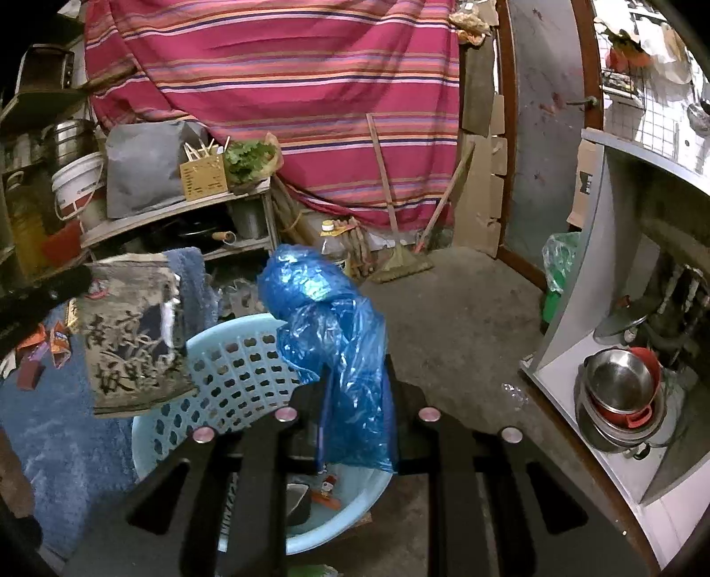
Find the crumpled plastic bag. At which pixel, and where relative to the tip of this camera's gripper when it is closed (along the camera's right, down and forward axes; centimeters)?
(337, 337), offset (-0.9, -1.8, -1.8)

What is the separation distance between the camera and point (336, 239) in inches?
43.37

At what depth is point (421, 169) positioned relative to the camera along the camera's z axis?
1.278 metres

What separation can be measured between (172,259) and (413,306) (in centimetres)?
90.6

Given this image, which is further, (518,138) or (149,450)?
(518,138)

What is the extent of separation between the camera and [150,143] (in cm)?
61.5

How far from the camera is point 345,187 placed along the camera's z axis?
123.7 cm

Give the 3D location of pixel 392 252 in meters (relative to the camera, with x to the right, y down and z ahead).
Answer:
(0.186, -0.202, 1.389)

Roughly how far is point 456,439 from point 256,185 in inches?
34.46

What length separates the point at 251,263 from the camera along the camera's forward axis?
107.5 cm

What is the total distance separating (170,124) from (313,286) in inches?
37.41

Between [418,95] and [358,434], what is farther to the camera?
[418,95]

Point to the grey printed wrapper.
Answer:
(133, 337)

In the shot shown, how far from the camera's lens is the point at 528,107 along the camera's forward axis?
88.0cm

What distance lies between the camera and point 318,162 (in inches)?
45.15

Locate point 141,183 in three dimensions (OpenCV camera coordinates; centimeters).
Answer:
(-74.4, -37.6, 67.1)

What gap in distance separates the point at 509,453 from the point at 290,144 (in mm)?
1264

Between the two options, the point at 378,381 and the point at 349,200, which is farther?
the point at 349,200

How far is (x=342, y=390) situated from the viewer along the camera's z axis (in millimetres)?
100
